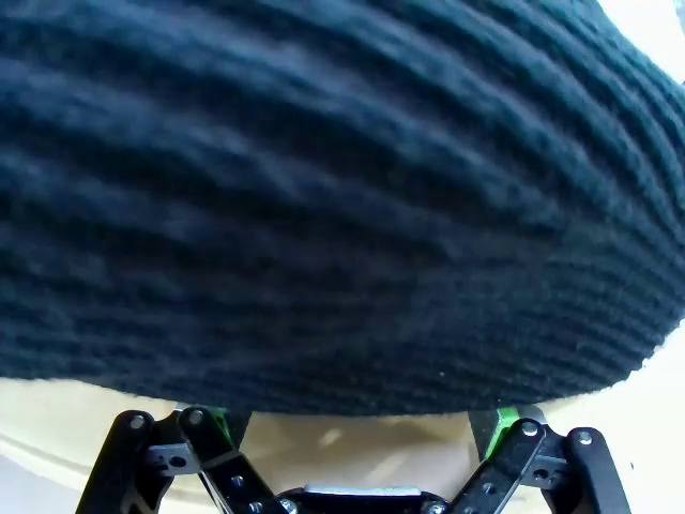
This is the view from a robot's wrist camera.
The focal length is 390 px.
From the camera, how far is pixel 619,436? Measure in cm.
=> I'd say 21.2 cm.
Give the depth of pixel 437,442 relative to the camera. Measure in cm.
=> The camera is 21.0 cm from pixel 437,442.
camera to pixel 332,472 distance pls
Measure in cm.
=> Roughly 21.1 cm from the viewpoint.
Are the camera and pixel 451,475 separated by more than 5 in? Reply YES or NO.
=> YES.
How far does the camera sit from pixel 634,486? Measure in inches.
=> The camera is 7.3 in from pixel 634,486.
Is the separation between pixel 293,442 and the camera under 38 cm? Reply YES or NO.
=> YES.
